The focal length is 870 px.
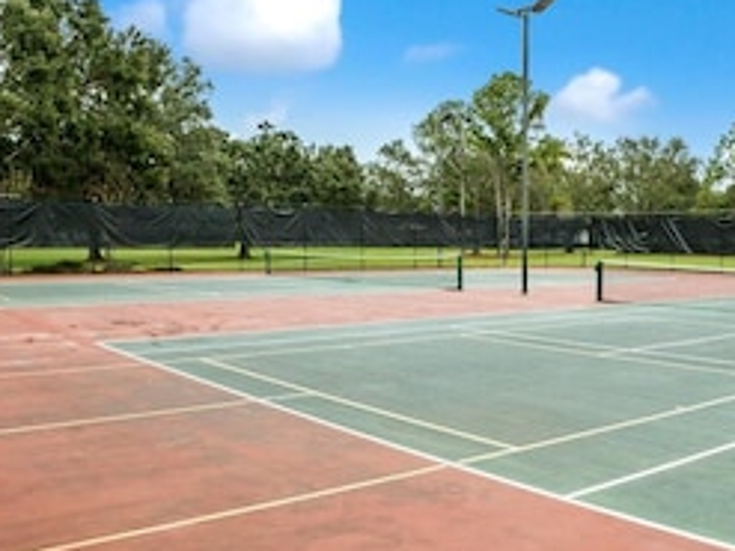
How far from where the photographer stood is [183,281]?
29.2 m

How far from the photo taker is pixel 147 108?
3843 cm

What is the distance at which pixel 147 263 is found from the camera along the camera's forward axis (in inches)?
1540

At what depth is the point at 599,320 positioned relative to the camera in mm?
15949

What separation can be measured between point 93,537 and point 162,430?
2.70 meters

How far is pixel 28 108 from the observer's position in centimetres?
3565

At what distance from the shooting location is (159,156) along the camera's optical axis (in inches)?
1456

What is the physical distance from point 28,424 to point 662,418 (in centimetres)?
558

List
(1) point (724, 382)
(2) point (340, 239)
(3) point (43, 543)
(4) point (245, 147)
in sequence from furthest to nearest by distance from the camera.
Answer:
(4) point (245, 147) > (2) point (340, 239) > (1) point (724, 382) > (3) point (43, 543)

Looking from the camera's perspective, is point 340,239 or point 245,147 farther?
point 245,147

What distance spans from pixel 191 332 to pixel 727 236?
101ft

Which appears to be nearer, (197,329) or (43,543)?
(43,543)

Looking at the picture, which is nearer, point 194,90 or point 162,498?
point 162,498

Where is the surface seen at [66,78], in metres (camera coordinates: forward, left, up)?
(36.56, 10.87, 7.52)

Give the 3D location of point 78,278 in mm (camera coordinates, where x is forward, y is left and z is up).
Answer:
(31365, 8880, -48)

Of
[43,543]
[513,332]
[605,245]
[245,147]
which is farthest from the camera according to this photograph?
[245,147]

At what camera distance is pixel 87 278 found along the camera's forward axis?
103 ft

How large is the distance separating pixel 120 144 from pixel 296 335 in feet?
78.1

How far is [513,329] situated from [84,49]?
28.9 m

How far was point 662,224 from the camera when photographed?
41.6 m

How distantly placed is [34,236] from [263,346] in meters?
21.1

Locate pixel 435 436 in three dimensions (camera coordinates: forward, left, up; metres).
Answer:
(7.36, -0.61, -1.34)

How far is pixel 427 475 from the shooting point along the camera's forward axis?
6.23 metres
